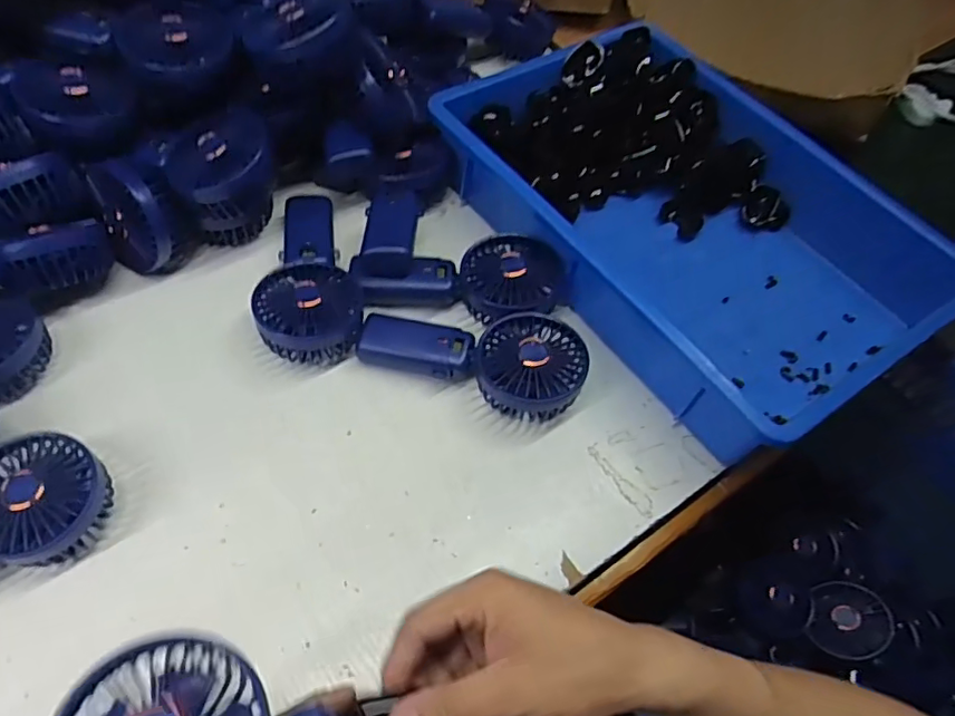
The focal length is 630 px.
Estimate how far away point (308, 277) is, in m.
0.521
